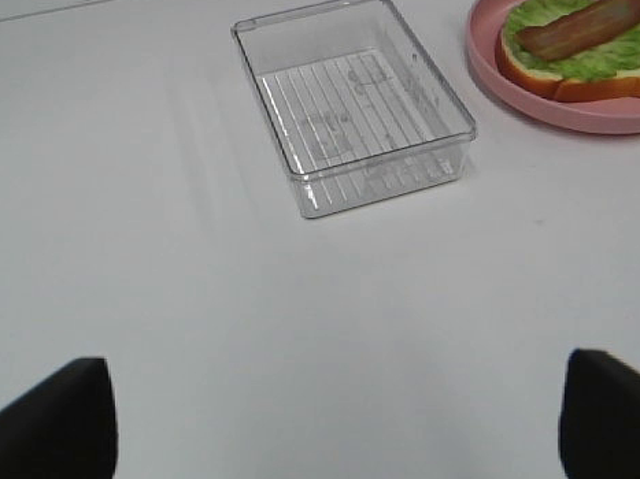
> What's nearer the camera in this picture, pixel (389, 465) or pixel (152, 318)?
a. pixel (389, 465)
b. pixel (152, 318)
a.
> Is it more than 20 cm from the camera to pixel (73, 326)?
a. No
b. Yes
b.
> In this picture, how far from the camera is pixel (491, 156)?
a. 24.6 cm
b. 50.3 cm
b.
> distance pixel (73, 326) and pixel (152, 318)
a. 3.3 cm
b. 4.9 cm
b.
> From the camera, how far is pixel (574, 13)?
a. 55.6 cm
b. 33.7 cm
c. 20.5 cm
a.
